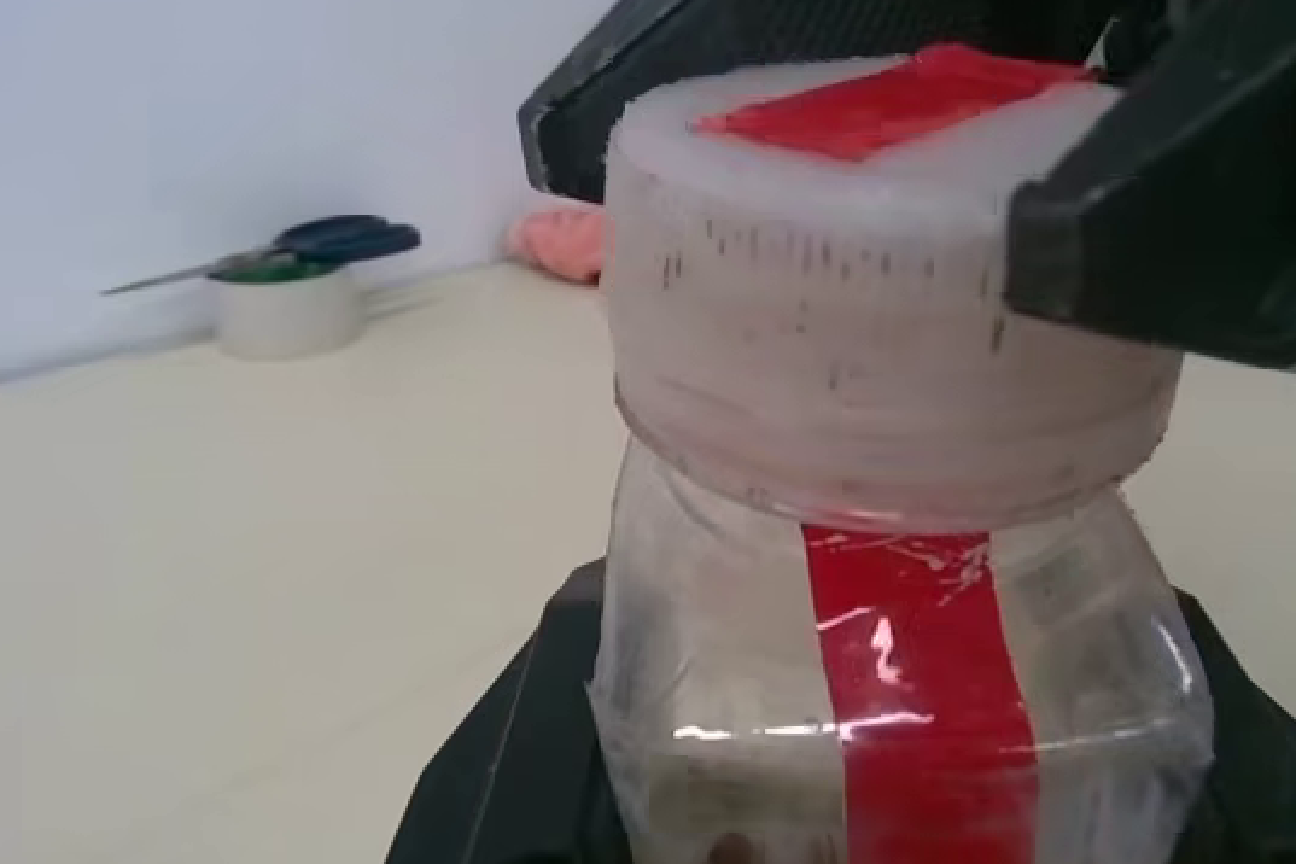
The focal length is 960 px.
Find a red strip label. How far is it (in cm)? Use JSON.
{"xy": [940, 756], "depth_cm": 5.6}
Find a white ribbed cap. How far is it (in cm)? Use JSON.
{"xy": [826, 358], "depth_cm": 5.6}
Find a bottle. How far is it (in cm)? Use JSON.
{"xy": [901, 703], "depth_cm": 5.7}
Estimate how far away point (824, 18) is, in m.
0.080
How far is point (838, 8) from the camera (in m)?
0.080
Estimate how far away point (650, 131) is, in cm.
6.3
